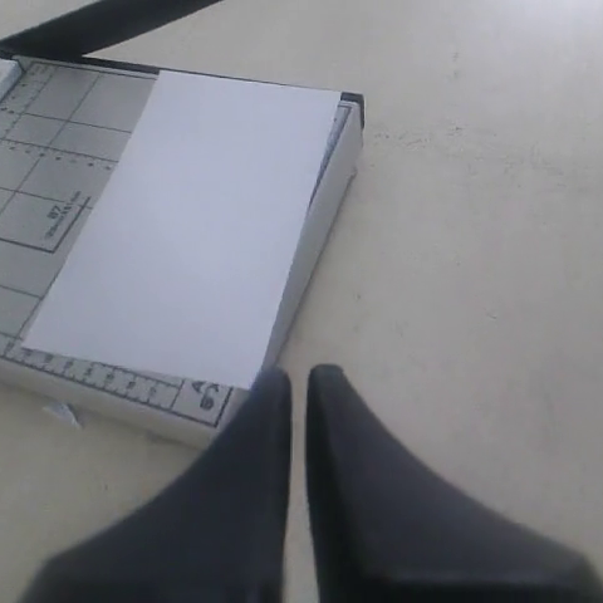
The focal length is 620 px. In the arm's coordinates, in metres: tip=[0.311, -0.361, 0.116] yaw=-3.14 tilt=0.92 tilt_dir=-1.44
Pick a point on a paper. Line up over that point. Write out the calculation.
Paper: at (167, 288)
Where the gripper would land: (358, 544)
Offset right in the image: about -0.076 m
Offset up in the image: about 0.099 m
Image right, in the arm's axes = (cos(yaw), sin(yaw)) = (cos(-3.14), sin(-3.14)) = (-1.000, -0.002)
Image up, in the arm's axes = (-sin(yaw), cos(yaw)) = (0.002, -1.000)
Move = offset right * image right + offset up * image up = -0.076 * (-1.000, -0.002) + 0.099 * (0.002, -1.000) = (0.076, -0.099) m
New position = tip + move = (0.311, -0.361) + (0.076, -0.099) = (0.387, -0.460) m
Distance to move = sqrt(0.076^2 + (-0.099)^2) = 0.125 m
Lined up before moving (within 0.02 m)? 0.125 >= 0.02, so no
